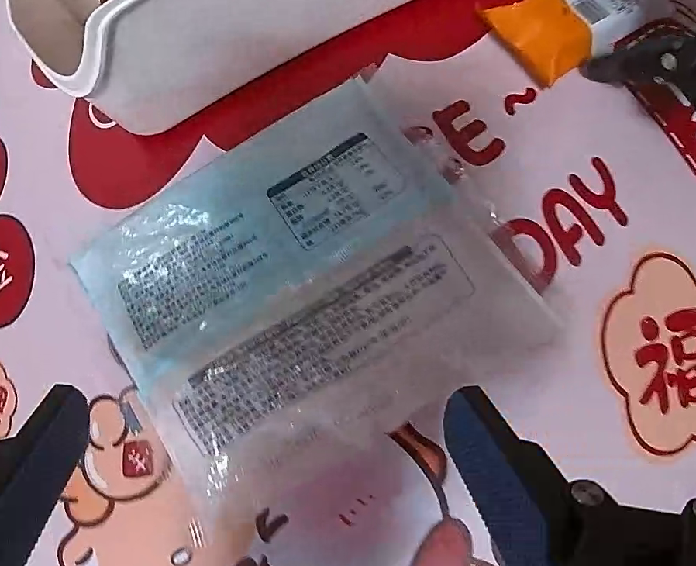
<question>how far between the spot at pixel x=308, y=281 and the spot at pixel x=614, y=132
Options: 301 millimeters | 160 millimeters</question>
<answer>160 millimeters</answer>
<question>What's the length of the vector from the spot at pixel x=514, y=11 to the spot at pixel x=320, y=239?
Options: 147 millimeters | 85 millimeters | 440 millimeters | 254 millimeters</question>
<answer>147 millimeters</answer>
<question>Depth to the spot at pixel x=514, y=11, please.
Options: 189 millimeters | 76 millimeters | 298 millimeters | 120 millimeters</question>
<answer>189 millimeters</answer>
<question>Give me the range from the camera to the spot at pixel x=156, y=107.
Options: 366 millimeters | 87 millimeters | 178 millimeters</question>
<answer>178 millimeters</answer>
<question>distance from camera to the spot at pixel x=614, y=132?
Options: 191 millimeters | 72 millimeters | 312 millimeters | 117 millimeters</question>
<answer>191 millimeters</answer>
<question>Depth ordering question: the spot at pixel x=308, y=281 in front of the spot at pixel x=584, y=274 relative to the camera?
Options: No | Yes</question>
<answer>Yes</answer>
<question>Let me check the distance from the spot at pixel x=156, y=107 to the spot at pixel x=584, y=274.
Options: 103 millimeters | 354 millimeters | 658 millimeters | 191 millimeters</question>
<answer>191 millimeters</answer>
